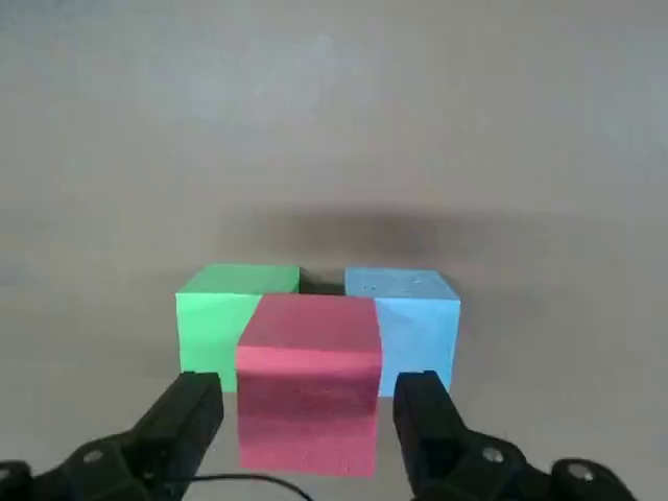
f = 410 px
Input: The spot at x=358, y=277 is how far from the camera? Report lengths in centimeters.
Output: 25.3 centimeters
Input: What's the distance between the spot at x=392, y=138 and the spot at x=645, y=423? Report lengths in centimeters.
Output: 28.4 centimeters
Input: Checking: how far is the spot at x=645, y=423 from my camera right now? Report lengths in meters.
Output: 0.300 meters
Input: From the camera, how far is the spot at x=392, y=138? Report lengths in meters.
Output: 0.250 meters
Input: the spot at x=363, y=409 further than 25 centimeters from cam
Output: no
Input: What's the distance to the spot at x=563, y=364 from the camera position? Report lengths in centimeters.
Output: 28.8 centimeters
